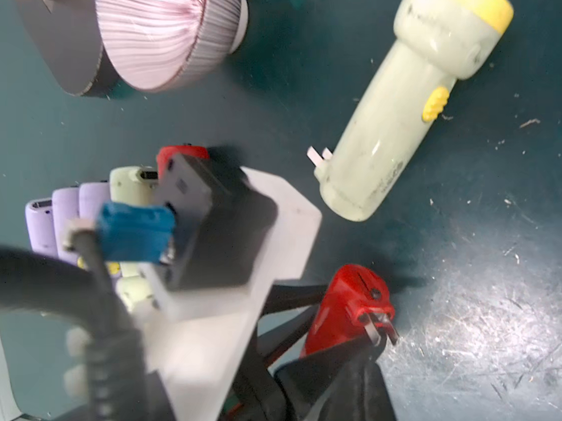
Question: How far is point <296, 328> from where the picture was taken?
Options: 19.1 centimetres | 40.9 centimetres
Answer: 19.1 centimetres

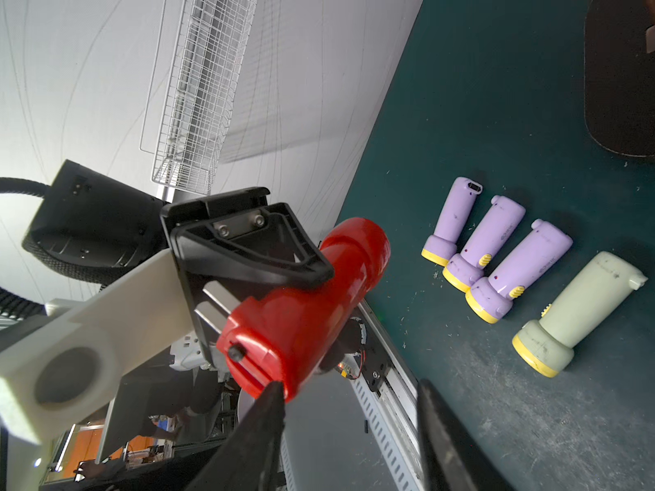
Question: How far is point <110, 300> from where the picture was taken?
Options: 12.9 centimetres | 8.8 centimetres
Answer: 12.9 centimetres

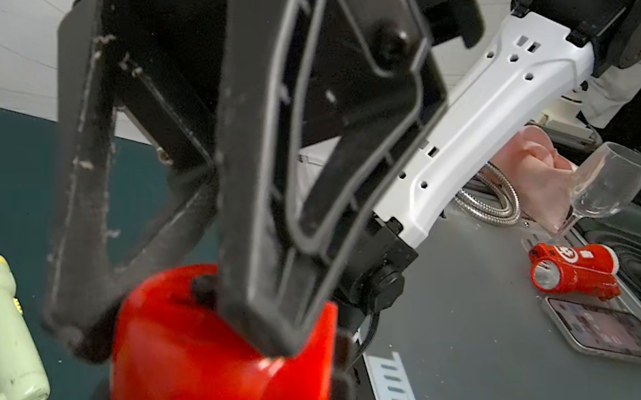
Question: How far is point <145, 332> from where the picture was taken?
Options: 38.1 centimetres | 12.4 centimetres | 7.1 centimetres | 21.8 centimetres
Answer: 7.1 centimetres

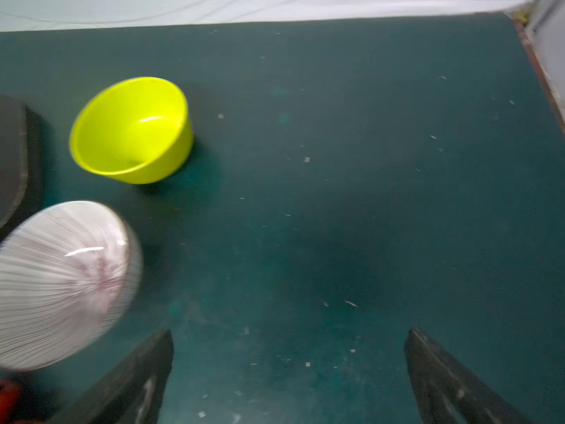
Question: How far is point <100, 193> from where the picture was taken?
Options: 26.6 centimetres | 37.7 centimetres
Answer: 26.6 centimetres

